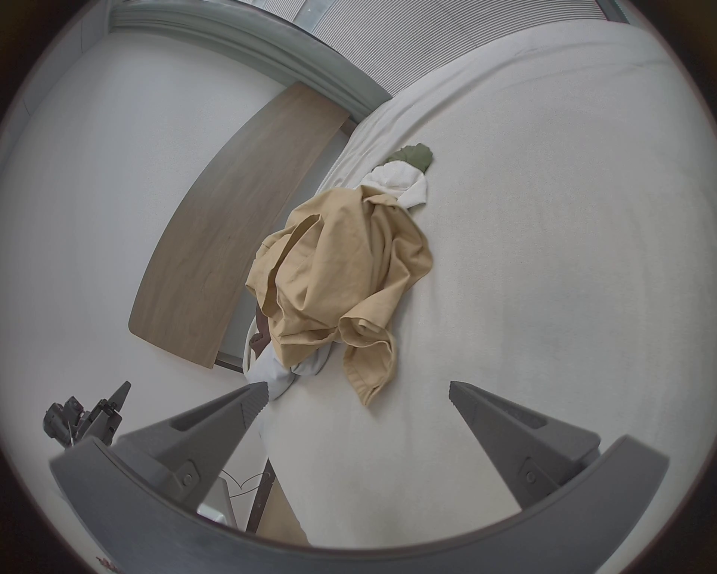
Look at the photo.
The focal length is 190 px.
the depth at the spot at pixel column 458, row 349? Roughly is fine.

14cm.

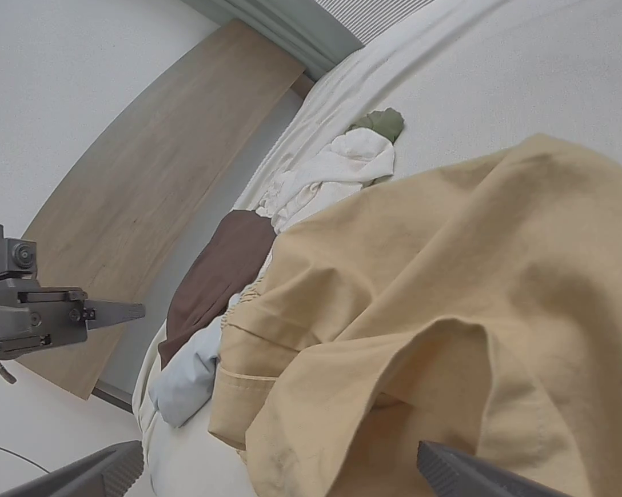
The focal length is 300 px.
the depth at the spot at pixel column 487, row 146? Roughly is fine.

25cm.

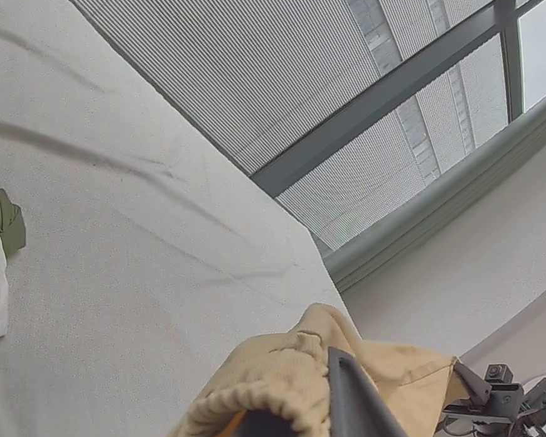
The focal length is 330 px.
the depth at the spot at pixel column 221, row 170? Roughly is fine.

111cm.

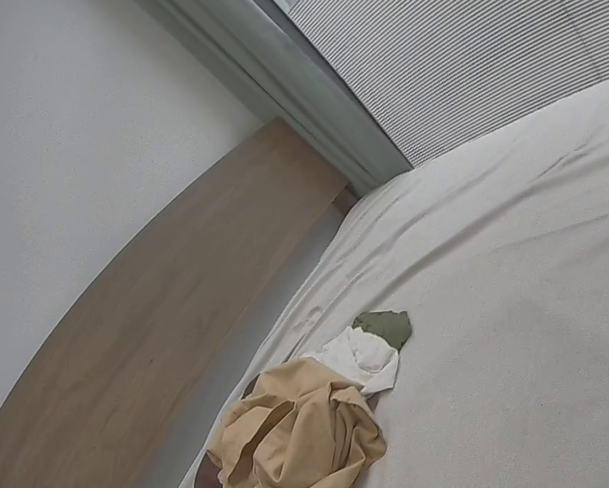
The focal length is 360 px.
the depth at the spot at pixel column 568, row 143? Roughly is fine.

61cm.

